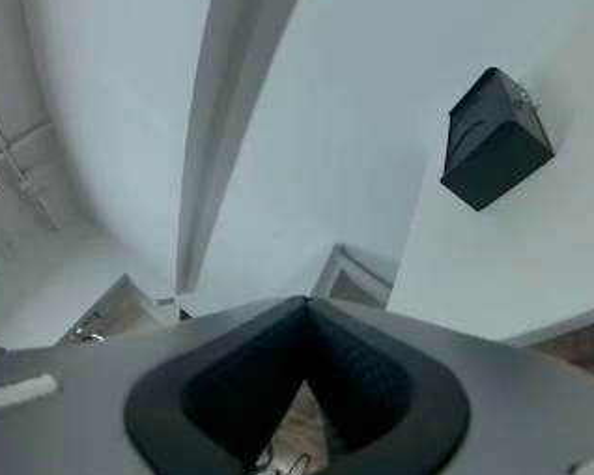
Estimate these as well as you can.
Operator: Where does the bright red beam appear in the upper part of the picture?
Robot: The beam in the upper part of the picture, left of centre, is pale grey rather than bright red.
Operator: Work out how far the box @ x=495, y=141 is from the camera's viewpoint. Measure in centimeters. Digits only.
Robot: 29.2
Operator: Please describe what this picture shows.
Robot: The picture shows a tilted, wide-angle view of a pale interior with a long beam, a dark box-shaped object high on the right, and a black V-shaped structure in the foreground.
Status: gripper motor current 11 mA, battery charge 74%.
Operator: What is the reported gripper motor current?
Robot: The reported gripper motor current is 11 mA.
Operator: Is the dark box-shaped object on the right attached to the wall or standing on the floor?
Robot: It is attached to the wall.
